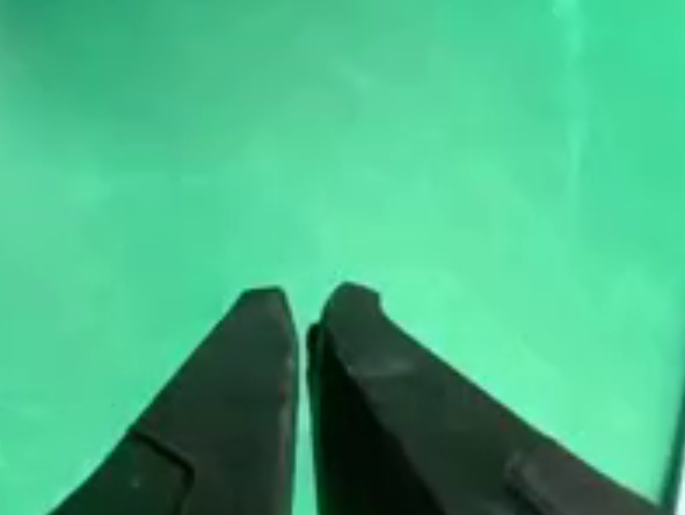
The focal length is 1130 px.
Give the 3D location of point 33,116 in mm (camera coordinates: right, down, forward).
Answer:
(-48, -22, 168)

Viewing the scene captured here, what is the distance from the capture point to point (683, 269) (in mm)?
215

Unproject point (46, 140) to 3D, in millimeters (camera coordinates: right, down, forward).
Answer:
(-46, -18, 170)

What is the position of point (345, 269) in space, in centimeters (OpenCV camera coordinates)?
(0.0, 0.2, 19.5)

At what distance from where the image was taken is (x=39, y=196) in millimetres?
174

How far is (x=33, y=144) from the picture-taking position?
0.170 meters

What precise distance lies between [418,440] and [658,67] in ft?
0.448

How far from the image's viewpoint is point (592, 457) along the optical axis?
0.747ft

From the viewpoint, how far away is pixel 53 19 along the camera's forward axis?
0.532 ft

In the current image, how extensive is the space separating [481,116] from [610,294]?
45 mm

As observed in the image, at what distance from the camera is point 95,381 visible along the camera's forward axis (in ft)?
0.624

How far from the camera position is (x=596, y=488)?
0.070 meters

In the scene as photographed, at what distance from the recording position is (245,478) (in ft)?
0.229

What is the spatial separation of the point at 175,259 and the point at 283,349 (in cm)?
9.7

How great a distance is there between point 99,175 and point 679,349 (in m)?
0.116

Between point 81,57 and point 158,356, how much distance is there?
0.177 ft

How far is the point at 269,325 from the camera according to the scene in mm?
96
